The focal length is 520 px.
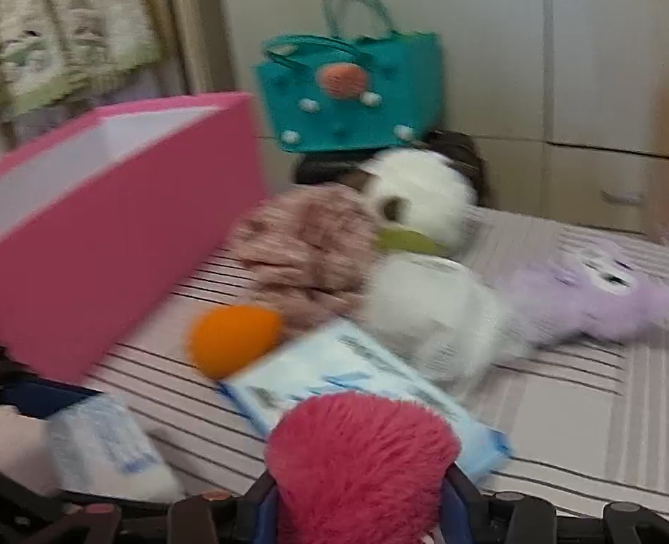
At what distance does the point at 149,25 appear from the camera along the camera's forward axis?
47.93 inches

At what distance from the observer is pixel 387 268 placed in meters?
0.27

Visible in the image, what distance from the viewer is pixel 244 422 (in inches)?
10.20

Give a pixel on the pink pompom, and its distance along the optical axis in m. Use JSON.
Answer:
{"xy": [359, 491], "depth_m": 0.117}

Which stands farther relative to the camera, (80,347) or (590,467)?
(80,347)

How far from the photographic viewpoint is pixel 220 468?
0.23 m

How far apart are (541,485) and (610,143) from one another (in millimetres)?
998

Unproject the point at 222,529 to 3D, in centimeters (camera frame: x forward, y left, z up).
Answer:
(9.3, 2.3, -5.0)

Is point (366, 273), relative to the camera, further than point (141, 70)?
No

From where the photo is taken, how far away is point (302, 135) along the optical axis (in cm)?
101.8

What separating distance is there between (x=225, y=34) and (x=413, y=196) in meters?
1.06

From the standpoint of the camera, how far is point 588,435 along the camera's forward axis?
22.3 cm

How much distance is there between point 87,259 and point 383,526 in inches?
10.08

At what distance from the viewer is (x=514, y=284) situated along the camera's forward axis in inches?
11.38

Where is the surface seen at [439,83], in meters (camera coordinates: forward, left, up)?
(1.013, -0.205, 0.388)

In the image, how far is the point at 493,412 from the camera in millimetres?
246

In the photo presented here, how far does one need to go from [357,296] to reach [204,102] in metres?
0.26

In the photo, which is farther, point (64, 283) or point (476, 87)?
point (476, 87)
